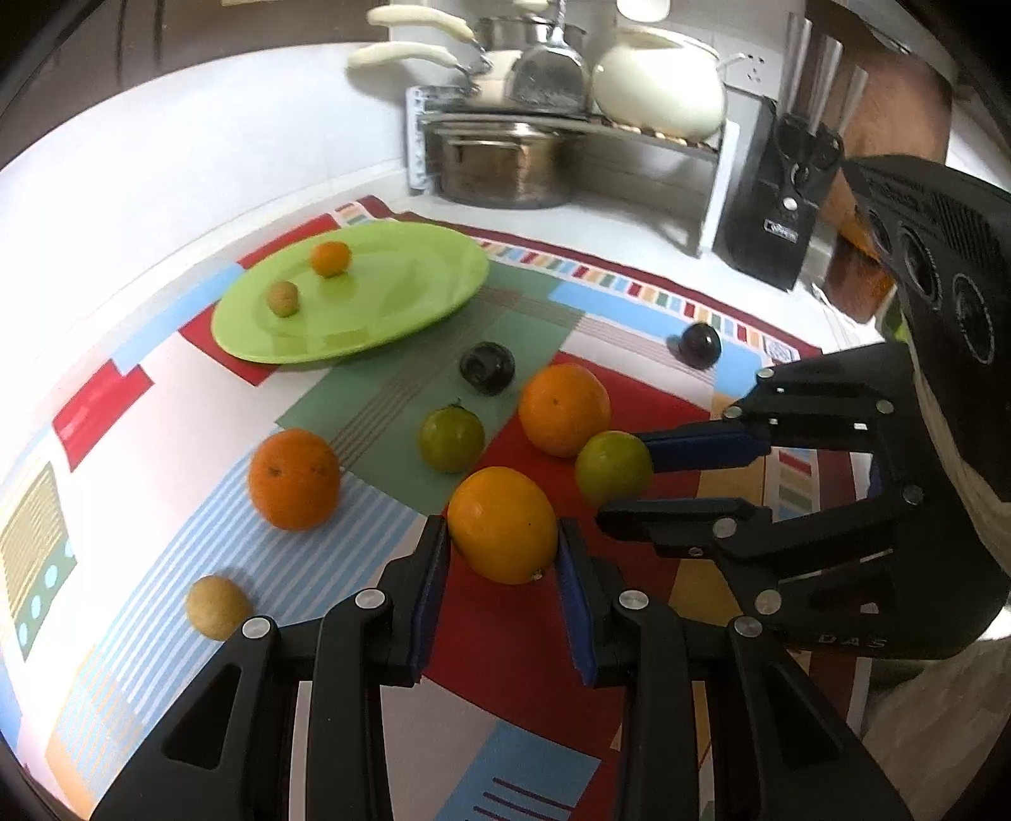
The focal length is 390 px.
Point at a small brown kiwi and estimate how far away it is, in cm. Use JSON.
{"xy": [282, 297], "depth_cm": 23.0}
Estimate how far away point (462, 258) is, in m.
0.282
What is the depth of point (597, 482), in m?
0.135
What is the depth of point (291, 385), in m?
0.205
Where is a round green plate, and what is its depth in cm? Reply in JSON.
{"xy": [409, 275], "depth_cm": 28.3}
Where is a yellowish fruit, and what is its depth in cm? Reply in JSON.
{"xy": [503, 525], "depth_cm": 10.4}
